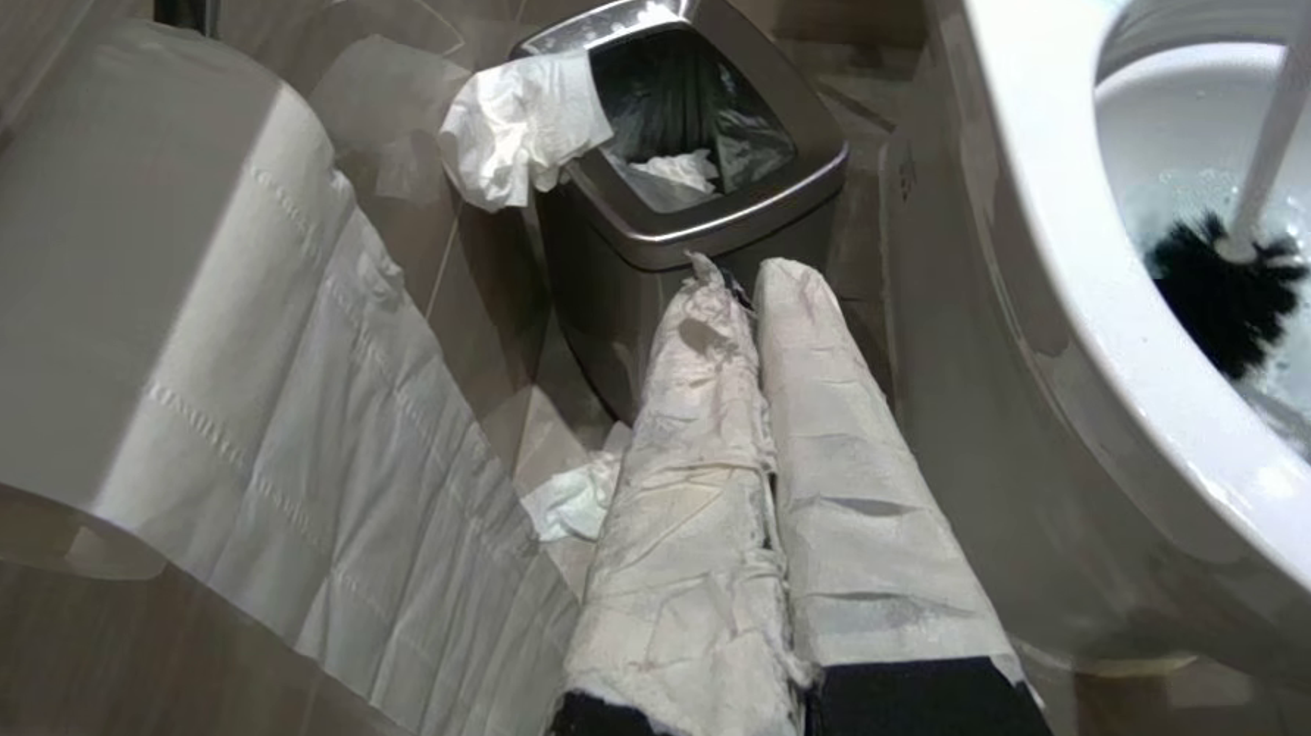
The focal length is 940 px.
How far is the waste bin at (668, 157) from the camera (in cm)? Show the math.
Actual size ≈ 22.2 cm
Opposite edges: (545, 257), (788, 61)
Size in pixels = √((788 - 545)² + (257 - 61)²) = 312 px
Distance from the camera = focal length · actual size / size in pixels = 940 · 22.2 / 312 = 66.9 cm
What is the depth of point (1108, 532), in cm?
43.0
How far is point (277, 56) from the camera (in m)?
0.367
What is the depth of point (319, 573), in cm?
24.2
